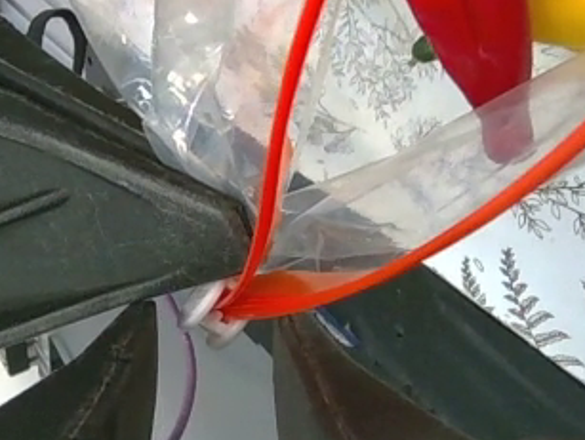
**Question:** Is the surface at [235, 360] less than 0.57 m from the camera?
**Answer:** yes

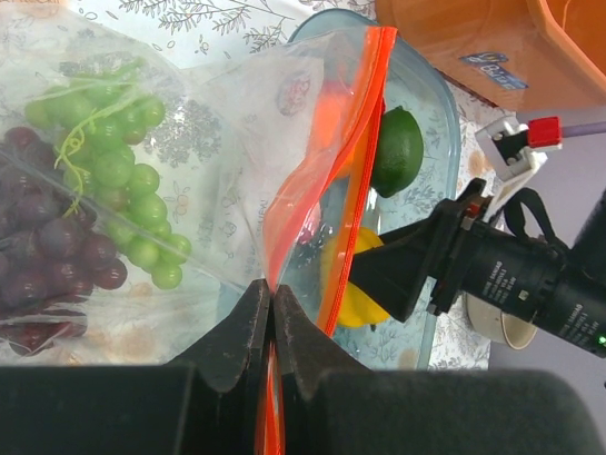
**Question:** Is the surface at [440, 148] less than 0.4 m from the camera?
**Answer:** no

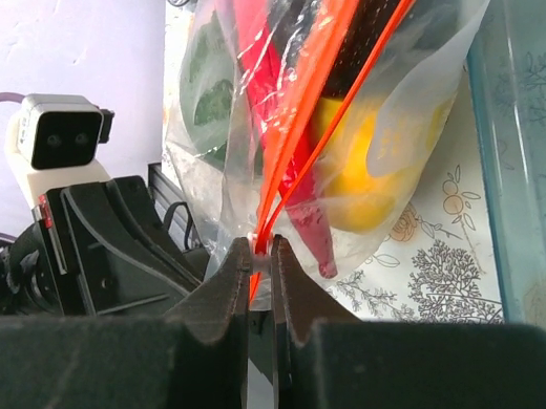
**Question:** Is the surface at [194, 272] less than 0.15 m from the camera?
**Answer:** no

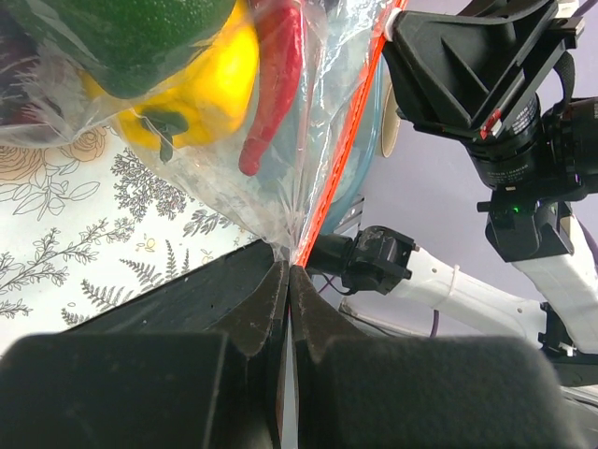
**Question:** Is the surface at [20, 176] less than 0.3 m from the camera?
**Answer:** yes

